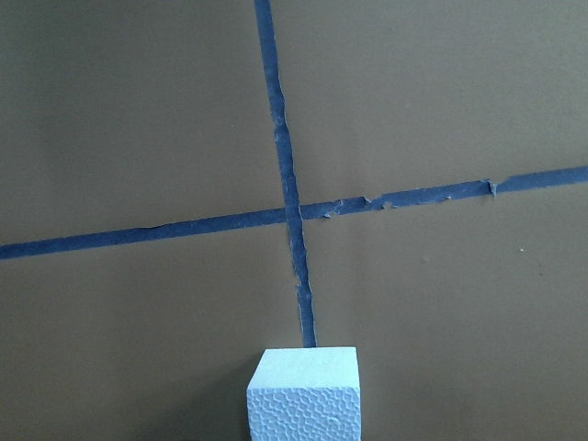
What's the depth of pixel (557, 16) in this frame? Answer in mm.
260 mm
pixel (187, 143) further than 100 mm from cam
Yes
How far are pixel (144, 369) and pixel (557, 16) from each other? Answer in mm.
351 mm
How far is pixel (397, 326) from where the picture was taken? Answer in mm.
275 mm
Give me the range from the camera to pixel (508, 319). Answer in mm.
269 mm
